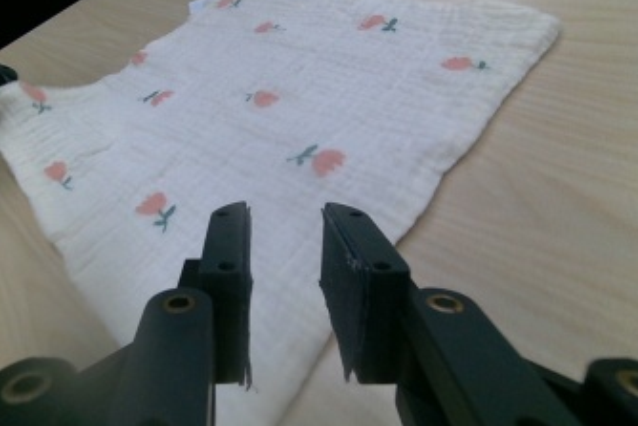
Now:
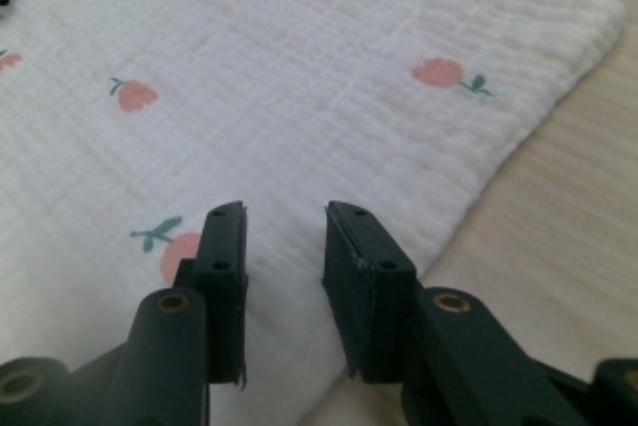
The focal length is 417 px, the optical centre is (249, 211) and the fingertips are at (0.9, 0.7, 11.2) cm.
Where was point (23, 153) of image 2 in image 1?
[196, 138]
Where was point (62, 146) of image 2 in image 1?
[222, 130]
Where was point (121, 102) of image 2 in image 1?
[256, 103]
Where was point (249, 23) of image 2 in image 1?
[330, 55]
